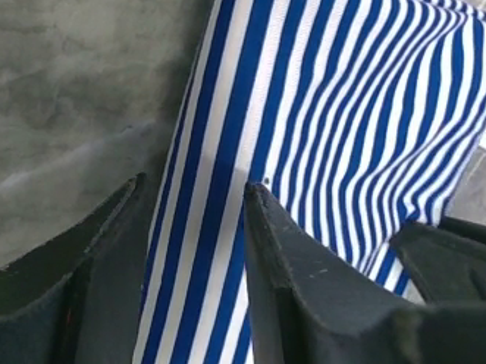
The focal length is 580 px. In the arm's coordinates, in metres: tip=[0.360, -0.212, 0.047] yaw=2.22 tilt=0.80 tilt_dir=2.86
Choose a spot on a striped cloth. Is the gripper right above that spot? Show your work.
Striped cloth: at (345, 87)
Going straight down, the gripper lands at: (126, 143)
Error right in the image ≈ 0.066 m
Error up in the image ≈ 0.010 m
Image right, in the arm's axes = (cos(yaw), sin(yaw)) = (cos(2.22), sin(2.22)) = (-0.605, 0.797)
Image up, in the arm's axes = (-sin(yaw), cos(yaw)) = (-0.797, -0.605)
Move = error right × image right + error up × image up = 0.066 × (-0.605, 0.797) + 0.010 × (-0.797, -0.605) = (-0.048, 0.047) m
Target = tip + move = (0.360, -0.212) + (-0.048, 0.047) = (0.312, -0.165) m
Length of the move = √((-0.048)² + 0.047²) = 0.067 m
Lined up (within 0.02 m)? 0.067 ≥ 0.02, so no
